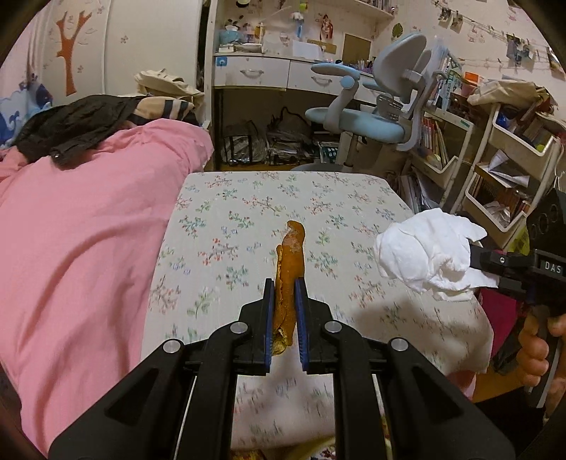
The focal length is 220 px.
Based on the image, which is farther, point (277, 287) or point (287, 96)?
point (287, 96)

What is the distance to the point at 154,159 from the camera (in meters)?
0.428

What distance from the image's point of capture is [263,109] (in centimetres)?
154.1

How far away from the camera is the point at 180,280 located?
0.247 meters

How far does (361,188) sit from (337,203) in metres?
0.104

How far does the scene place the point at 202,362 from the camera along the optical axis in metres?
0.058

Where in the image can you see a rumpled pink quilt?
[78, 230]

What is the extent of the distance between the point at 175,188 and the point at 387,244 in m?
0.405

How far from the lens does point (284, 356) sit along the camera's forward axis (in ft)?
0.635

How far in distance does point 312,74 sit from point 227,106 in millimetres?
759

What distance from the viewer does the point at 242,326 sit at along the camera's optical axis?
0.077 meters

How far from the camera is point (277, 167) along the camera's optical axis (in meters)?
1.550

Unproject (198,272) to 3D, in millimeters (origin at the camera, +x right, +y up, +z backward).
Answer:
(-106, -55, -261)

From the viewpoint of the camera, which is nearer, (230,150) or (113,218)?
(113,218)

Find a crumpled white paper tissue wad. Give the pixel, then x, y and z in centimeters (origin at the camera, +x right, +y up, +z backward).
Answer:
(428, 254), at (10.3, -1.8, -12.7)

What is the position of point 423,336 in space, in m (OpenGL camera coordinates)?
(0.181, -0.136, -0.211)

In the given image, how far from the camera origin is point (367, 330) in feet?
0.730

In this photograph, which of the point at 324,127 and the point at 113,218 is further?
the point at 324,127

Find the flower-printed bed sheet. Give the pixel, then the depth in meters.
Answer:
(230, 226), 0.338 meters

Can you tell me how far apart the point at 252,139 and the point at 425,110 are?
113.2 centimetres
